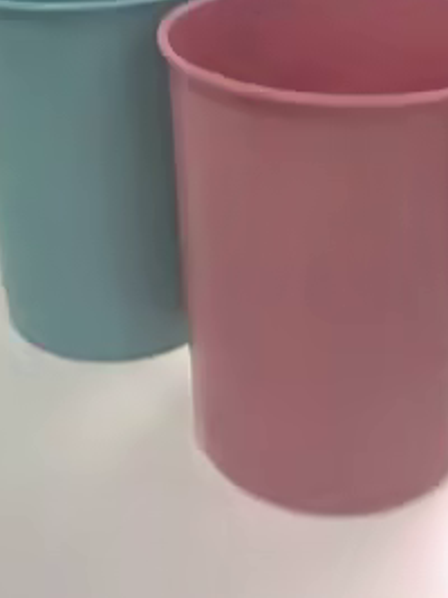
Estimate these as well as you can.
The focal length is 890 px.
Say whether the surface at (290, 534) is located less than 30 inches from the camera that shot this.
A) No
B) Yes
B) Yes
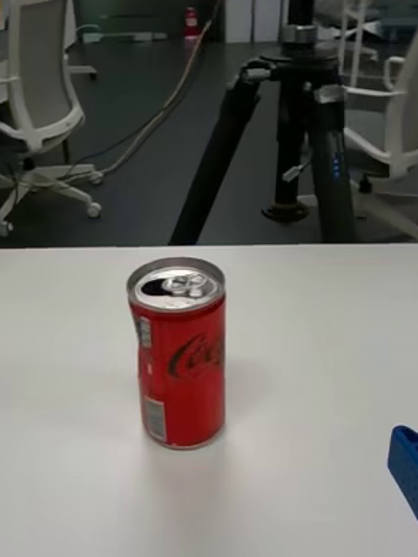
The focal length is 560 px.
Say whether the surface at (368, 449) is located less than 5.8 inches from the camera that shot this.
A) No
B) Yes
A) No
